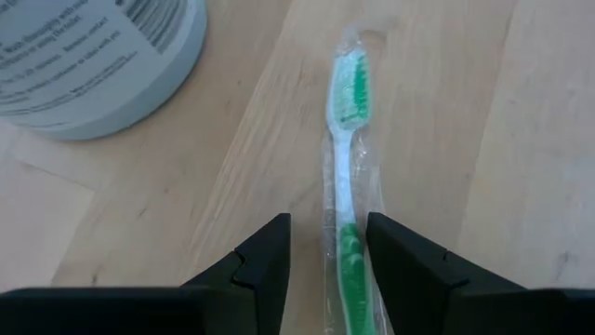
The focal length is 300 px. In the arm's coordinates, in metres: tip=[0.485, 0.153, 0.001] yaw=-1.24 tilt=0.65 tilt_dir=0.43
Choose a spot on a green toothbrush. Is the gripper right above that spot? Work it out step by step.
Green toothbrush: at (348, 158)
Spot straight below the gripper: (327, 222)
Error right in the image ≈ 0.007 m
Error up in the image ≈ 0.022 m
Image right, in the arm's axes = (cos(yaw), sin(yaw)) = (cos(-1.24), sin(-1.24)) = (0.325, -0.946)
Image up, in the arm's axes = (-sin(yaw), cos(yaw)) = (0.946, 0.325)
Move = error right × image right + error up × image up = 0.007 × (0.325, -0.946) + 0.022 × (0.946, 0.325) = (0.023, 0.001) m
Goal = tip + move = (0.485, 0.153) + (0.023, 0.001) = (0.508, 0.154) m
Length of the move = √(0.023² + 0.001²) = 0.023 m
Lined up (within 0.02 m)? 0.023 ≥ 0.02, so no
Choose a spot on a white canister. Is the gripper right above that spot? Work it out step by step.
White canister: at (93, 56)
Spot straight below the gripper: (327, 222)
Error right in the image ≈ -0.069 m
Error up in the image ≈ 0.045 m
Image right, in the arm's axes = (cos(yaw), sin(yaw)) = (cos(-1.24), sin(-1.24)) = (0.325, -0.946)
Image up, in the arm's axes = (-sin(yaw), cos(yaw)) = (0.946, 0.325)
Move = error right × image right + error up × image up = -0.069 × (0.325, -0.946) + 0.045 × (0.946, 0.325) = (0.020, 0.080) m
Goal = tip + move = (0.485, 0.153) + (0.020, 0.080) = (0.505, 0.233) m
Length of the move = √(0.020² + 0.080²) = 0.082 m
Lined up (within 0.02 m)? 0.082 ≥ 0.02, so no
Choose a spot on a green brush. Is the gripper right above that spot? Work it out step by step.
Green brush: at (346, 177)
Spot straight below the gripper: (327, 222)
Error right in the image ≈ 0.007 m
Error up in the image ≈ 0.014 m
Image right, in the arm's axes = (cos(yaw), sin(yaw)) = (cos(-1.24), sin(-1.24)) = (0.325, -0.946)
Image up, in the arm's axes = (-sin(yaw), cos(yaw)) = (0.946, 0.325)
Move = error right × image right + error up × image up = 0.007 × (0.325, -0.946) + 0.014 × (0.946, 0.325) = (0.016, -0.002) m
Goal = tip + move = (0.485, 0.153) + (0.016, -0.002) = (0.501, 0.151) m
Length of the move = √(0.016² + (-0.002)²) = 0.016 m
Lined up (within 0.02 m)? 0.016 < 0.02, so yes
